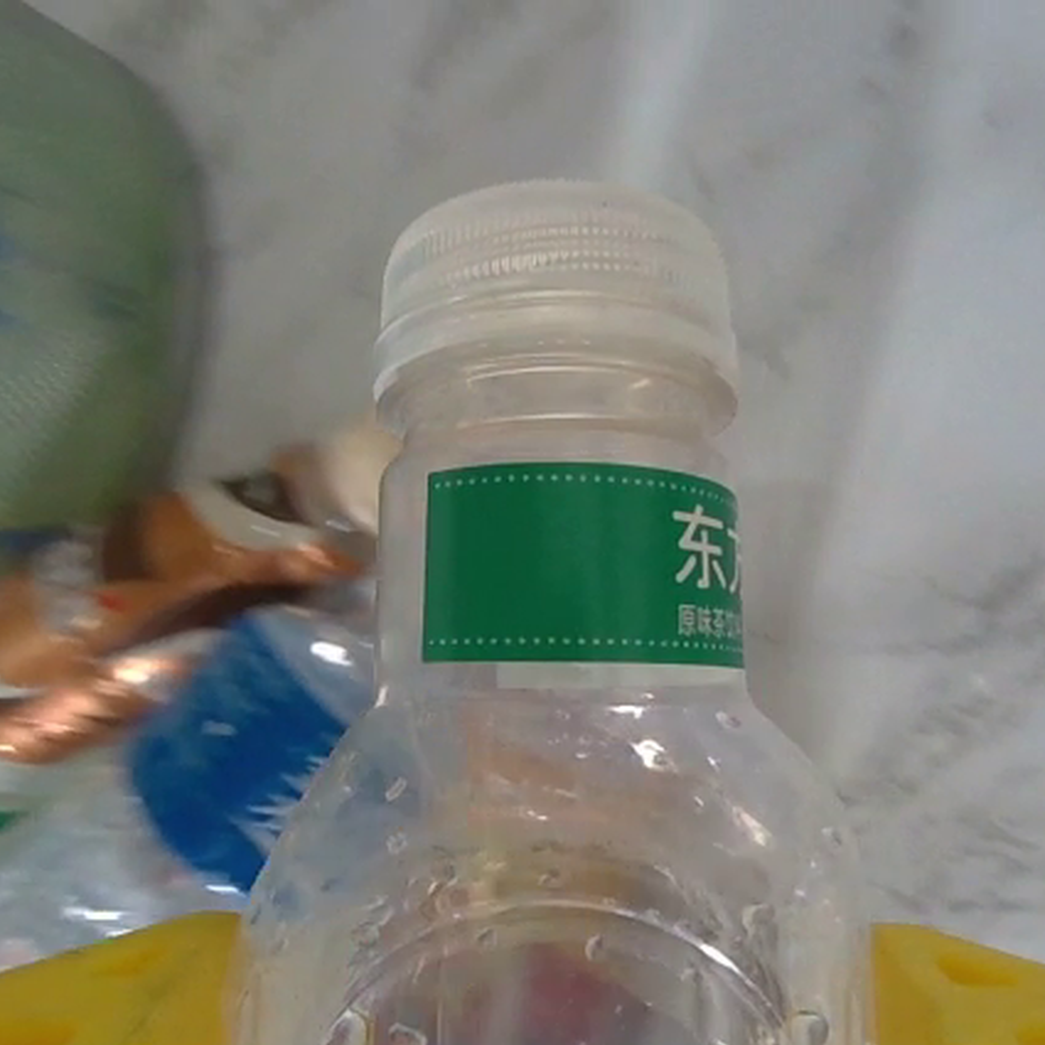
The green neck label seen at (583, 566) has a width of 18 mm.
A ruler laid along the green neck label seen at (583, 566) would read about 30 mm.
The straight-line distance between the green neck label seen at (583, 566) and the white ribbed cap seen at (552, 271) is 29 mm.
